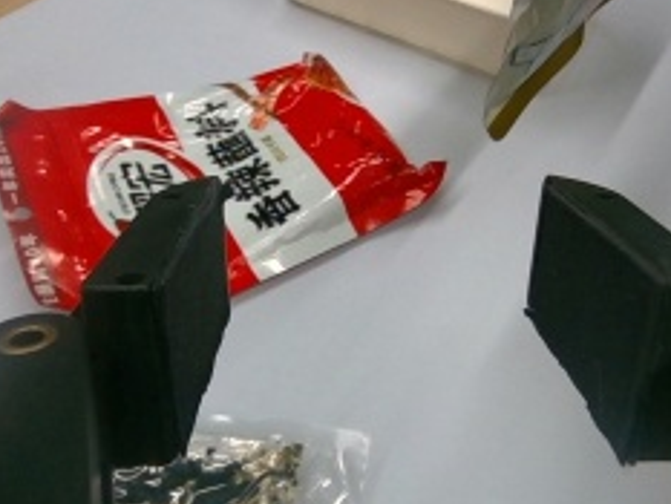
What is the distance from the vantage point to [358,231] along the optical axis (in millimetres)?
332

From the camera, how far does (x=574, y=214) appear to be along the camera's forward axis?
9.4 centimetres

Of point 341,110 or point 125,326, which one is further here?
point 341,110

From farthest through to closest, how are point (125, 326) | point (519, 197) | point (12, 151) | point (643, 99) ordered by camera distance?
point (643, 99) > point (519, 197) > point (12, 151) > point (125, 326)

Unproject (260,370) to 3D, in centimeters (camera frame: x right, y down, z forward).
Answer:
(-3.4, 5.4, 28.6)

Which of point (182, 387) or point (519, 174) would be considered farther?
point (519, 174)

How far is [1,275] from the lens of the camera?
12.35 inches

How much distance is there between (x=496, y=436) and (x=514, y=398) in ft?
0.07

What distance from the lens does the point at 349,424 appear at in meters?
0.27

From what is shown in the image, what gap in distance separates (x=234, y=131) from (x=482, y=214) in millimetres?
154

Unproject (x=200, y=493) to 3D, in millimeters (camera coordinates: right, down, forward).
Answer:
(-51, 91, 234)

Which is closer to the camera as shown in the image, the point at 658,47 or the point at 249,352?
the point at 249,352

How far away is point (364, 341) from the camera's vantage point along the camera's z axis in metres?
0.30

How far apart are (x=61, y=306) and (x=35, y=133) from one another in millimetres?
118

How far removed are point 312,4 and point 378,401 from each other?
1.012 ft

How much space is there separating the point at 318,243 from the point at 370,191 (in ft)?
0.13

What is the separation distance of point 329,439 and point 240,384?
4.7 centimetres

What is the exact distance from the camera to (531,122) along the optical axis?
1.310ft

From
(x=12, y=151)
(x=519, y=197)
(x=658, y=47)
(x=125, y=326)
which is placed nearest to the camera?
(x=125, y=326)

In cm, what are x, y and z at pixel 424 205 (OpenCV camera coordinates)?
(5.0, -2.6, 35.1)

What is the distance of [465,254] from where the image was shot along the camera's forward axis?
13.04 inches

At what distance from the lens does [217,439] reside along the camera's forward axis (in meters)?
0.26

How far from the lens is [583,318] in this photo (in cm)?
9.3
